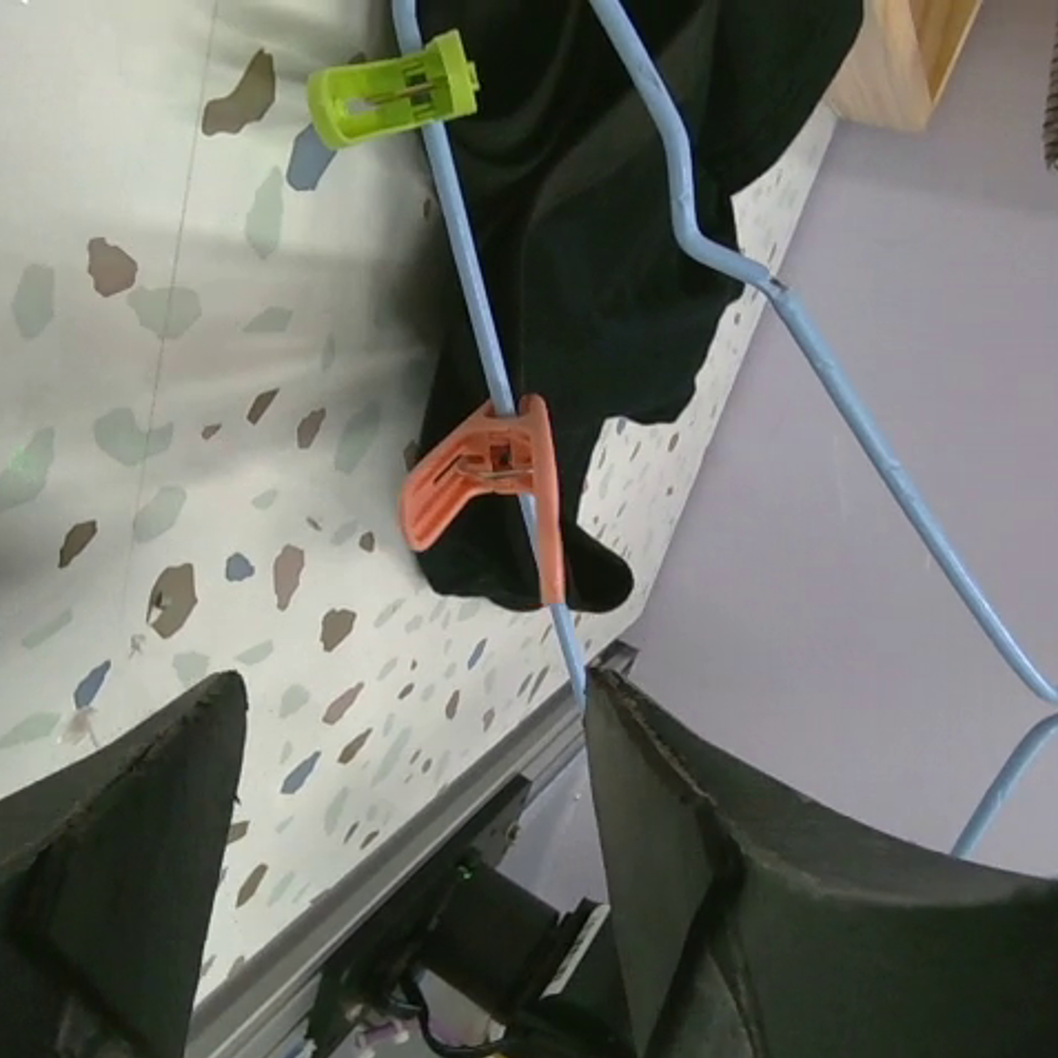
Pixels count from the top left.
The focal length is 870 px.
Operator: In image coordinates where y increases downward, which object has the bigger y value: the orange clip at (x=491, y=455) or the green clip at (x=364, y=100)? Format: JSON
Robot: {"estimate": "the orange clip"}
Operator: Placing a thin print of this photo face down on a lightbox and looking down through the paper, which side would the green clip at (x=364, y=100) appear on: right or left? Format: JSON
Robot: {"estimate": "right"}
